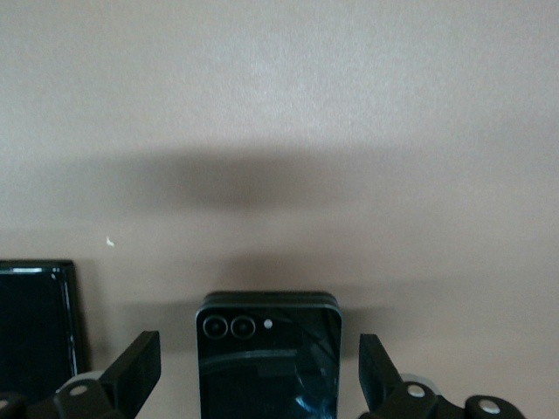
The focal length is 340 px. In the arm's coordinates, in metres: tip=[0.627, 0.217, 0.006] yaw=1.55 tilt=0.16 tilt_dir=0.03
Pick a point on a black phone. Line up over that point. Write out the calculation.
Black phone: pixel (269, 354)
Where the gripper would land: (260, 341)
Error right in the image ~ 0.004 m
Error up in the image ~ -0.008 m
Image right, in the arm's axes = (cos(yaw), sin(yaw)) = (cos(1.55), sin(1.55)) = (0.021, 1.000)
Image up, in the arm's axes = (-sin(yaw), cos(yaw)) = (-1.000, 0.021)
Move = error right * image right + error up * image up = 0.004 * (0.021, 1.000) + (-0.008) * (-1.000, 0.021) = (0.008, 0.004) m
Goal = tip + move = (0.627, 0.217) + (0.008, 0.004) = (0.635, 0.221) m
Length of the move = sqrt(0.008**2 + 0.004**2) = 0.009 m
Lined up to begin with (within 0.02 m)? 0.009 < 0.02, so yes
